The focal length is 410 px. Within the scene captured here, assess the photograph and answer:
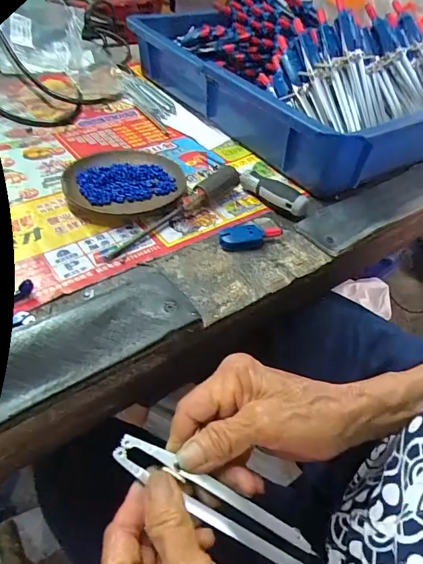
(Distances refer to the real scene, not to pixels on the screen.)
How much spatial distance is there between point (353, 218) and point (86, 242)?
253mm

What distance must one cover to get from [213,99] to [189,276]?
303 millimetres

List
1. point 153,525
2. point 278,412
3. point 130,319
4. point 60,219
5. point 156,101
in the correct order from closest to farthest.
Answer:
point 153,525 < point 278,412 < point 130,319 < point 60,219 < point 156,101

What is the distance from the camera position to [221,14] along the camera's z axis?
643 mm

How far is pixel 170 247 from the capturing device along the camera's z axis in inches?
14.06

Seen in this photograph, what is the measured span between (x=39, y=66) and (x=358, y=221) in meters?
0.549

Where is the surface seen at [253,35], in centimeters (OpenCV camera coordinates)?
(6.3, -36.8, 61.0)

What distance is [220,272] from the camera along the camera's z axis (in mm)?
340

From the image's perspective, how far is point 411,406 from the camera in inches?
9.67

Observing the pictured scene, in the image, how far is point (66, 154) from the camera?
1.519 feet

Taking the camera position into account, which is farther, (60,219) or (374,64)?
(374,64)

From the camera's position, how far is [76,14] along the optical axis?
27.20 inches

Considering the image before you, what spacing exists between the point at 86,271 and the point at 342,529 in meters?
0.255

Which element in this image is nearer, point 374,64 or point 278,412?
point 278,412

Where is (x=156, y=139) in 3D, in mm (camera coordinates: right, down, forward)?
(-68, -177, 506)

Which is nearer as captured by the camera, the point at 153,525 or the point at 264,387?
the point at 153,525

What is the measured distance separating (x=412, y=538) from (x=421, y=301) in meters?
1.165

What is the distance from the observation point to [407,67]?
0.480m

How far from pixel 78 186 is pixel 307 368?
27.3 cm

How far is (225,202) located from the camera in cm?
41.1

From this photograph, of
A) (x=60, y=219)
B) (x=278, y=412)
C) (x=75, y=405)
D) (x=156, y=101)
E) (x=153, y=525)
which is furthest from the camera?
(x=156, y=101)

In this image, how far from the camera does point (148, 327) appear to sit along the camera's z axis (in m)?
0.276

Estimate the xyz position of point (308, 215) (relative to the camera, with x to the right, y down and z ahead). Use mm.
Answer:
(95, -65, 399)
